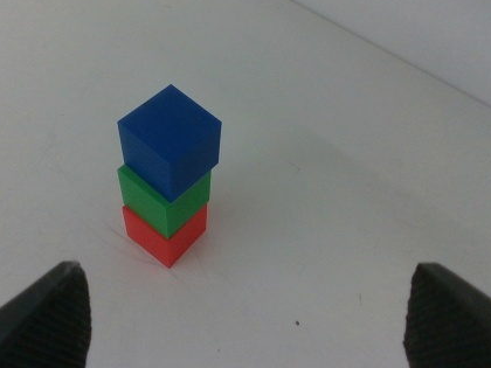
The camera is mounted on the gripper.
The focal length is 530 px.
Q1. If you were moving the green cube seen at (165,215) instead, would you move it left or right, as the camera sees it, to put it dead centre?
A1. right

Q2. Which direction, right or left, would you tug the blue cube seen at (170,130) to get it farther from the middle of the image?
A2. left

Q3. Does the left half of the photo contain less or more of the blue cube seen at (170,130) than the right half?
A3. more

